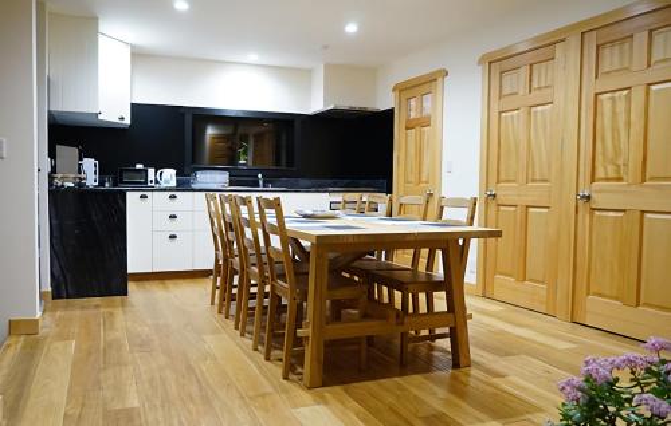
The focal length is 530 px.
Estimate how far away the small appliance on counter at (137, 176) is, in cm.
546.5
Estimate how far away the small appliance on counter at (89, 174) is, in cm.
516.0
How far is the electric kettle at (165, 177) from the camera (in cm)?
568.4
